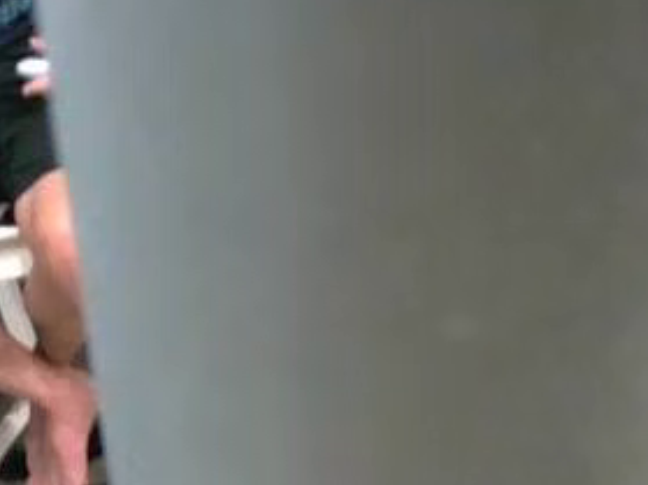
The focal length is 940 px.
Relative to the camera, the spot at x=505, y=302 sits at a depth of 5 cm.
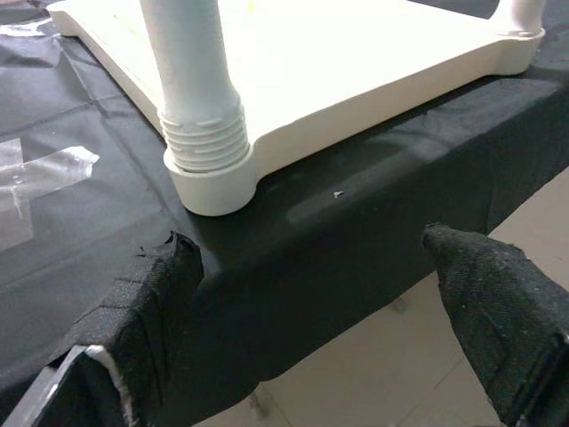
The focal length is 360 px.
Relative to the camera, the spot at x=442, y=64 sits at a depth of 27 cm.
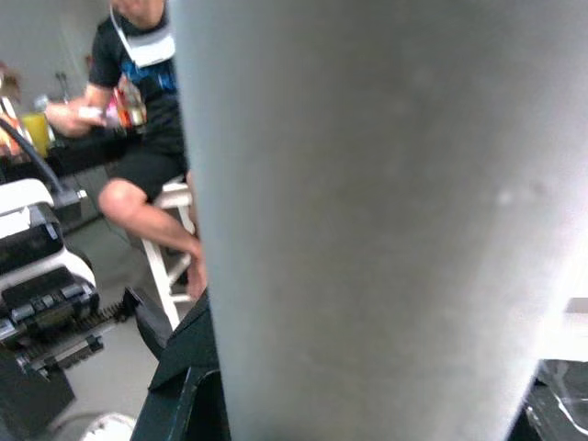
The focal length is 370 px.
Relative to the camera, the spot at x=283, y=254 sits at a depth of 5 cm.
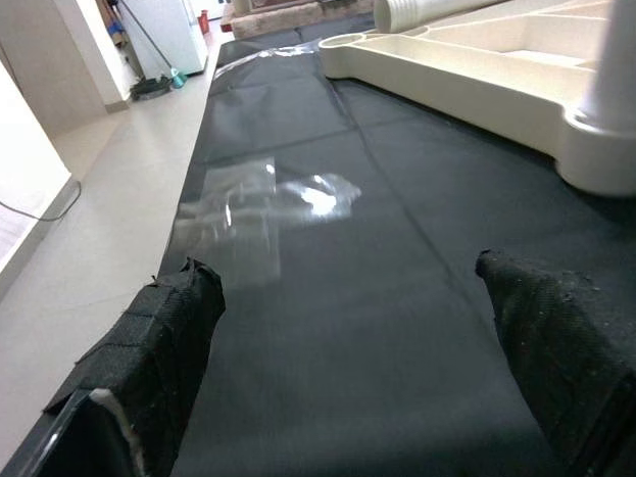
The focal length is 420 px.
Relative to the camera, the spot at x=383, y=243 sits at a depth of 22 cm.
